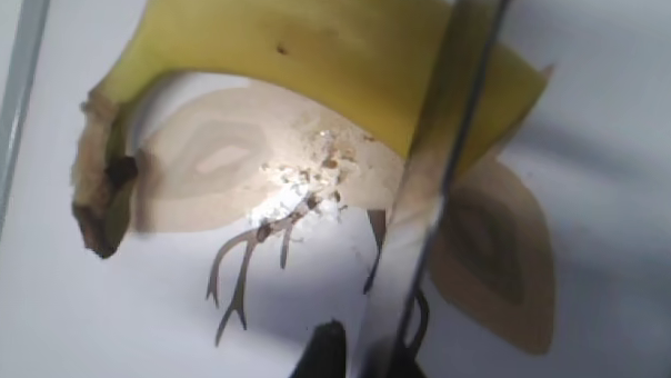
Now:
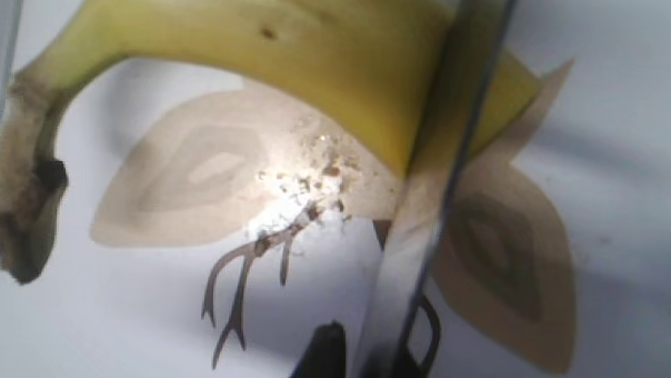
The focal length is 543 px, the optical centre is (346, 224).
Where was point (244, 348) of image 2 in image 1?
[246, 328]
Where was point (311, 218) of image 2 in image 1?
[310, 207]
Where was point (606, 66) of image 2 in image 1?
[583, 69]
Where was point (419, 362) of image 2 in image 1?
[408, 344]
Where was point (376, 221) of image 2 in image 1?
[370, 211]
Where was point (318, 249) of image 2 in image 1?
[316, 236]
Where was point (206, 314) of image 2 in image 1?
[210, 295]
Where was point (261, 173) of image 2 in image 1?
[265, 165]
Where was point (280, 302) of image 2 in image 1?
[280, 286]
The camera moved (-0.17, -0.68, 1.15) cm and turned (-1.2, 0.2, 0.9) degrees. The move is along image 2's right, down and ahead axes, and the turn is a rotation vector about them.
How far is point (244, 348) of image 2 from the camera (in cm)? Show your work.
Match in image 1: (246, 328)
Lens distortion: small
With the camera's turn undone = (246, 328) rotated by (1.2, -0.2, -0.9) degrees = (246, 318)
Parallax in y = 318 - 348 = -30 px
Pixels from centre = 318 - 224 = 94 px
Depth = (focal length × move down - pixels from centre × move ahead) / parallax = (543 × (-0.68) - 94 × 1.15) / (-30) = (-369.24 - 108.1) / (-30) = -477.34 / (-30) = 15.9 cm
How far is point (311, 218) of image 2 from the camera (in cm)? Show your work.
Match in image 1: (310, 207)
Lens distortion: small
With the camera's turn undone = (310, 207) rotated by (1.2, -0.2, -0.9) degrees = (308, 196)
Parallax in y = 196 - 218 = -22 px
Pixels from centre = 196 - 224 = -28 px
Depth = (focal length × move down - pixels from centre × move ahead) / parallax = (543 × (-0.68) - (-28) × 1.15) / (-22) = (-369.24 - (-32.2)) / (-22) = -337.04 / (-22) = 15.3 cm
